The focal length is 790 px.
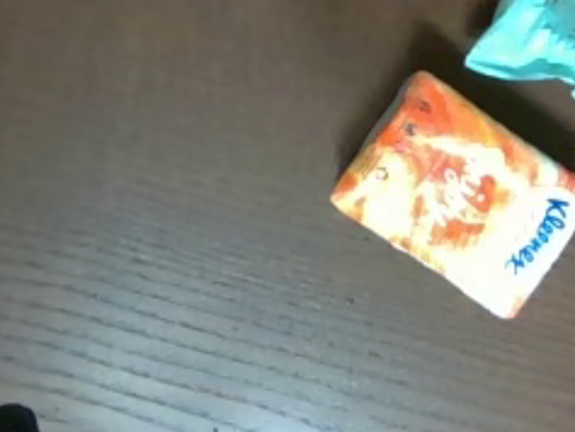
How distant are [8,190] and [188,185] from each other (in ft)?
0.20

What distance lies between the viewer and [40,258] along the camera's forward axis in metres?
0.29

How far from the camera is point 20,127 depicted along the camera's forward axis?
0.28m

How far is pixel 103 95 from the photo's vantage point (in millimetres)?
282

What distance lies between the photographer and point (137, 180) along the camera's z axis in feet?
0.94

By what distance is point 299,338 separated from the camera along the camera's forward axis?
0.29 m

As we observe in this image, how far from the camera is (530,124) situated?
0.28 metres

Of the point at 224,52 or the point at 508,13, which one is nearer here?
the point at 508,13

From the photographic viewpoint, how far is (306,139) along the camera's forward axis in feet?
0.92

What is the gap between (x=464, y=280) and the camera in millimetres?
258

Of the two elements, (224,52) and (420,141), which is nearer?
(420,141)

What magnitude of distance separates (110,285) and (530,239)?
0.481 ft

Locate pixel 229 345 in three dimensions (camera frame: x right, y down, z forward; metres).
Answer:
(-0.020, 0.046, 0.293)

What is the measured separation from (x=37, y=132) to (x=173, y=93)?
4.8cm

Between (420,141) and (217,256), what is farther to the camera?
(217,256)

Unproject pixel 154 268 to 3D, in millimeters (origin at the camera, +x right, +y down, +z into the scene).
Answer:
(-45, 18, 290)

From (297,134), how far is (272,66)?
0.03 meters

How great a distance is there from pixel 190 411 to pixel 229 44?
13.2cm

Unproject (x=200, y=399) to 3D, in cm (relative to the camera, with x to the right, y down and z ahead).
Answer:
(-3.0, 6.6, 29.6)

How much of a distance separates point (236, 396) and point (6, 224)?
3.94 inches

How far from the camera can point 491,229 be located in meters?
0.25
